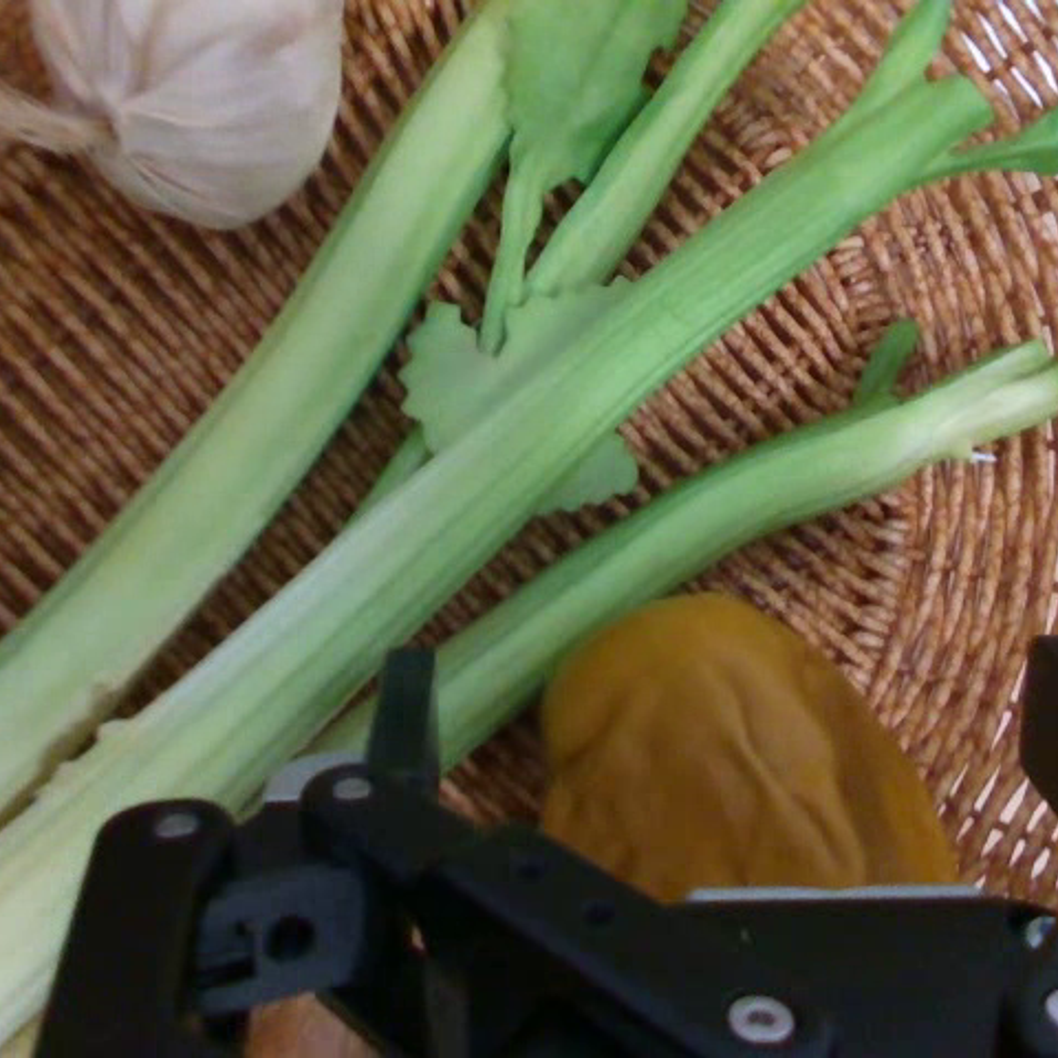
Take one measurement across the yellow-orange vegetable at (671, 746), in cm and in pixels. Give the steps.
Actual size ≈ 5.2 cm
Endpoints: (541, 755), (889, 733)
Apparent size = √((889 − 541)² + (755 − 733)²) = 349 px
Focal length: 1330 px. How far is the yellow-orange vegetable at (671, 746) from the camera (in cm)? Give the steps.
Depth = focal length × actual size / apparent size = 1330 × 5.2 / 349 = 19.8 cm
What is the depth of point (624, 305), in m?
0.217
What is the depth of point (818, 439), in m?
0.232
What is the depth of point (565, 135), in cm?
23.1
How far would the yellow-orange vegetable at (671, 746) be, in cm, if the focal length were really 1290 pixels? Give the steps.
Depth = focal length × actual size / apparent size = 1290 × 5.2 / 349 = 19.2 cm
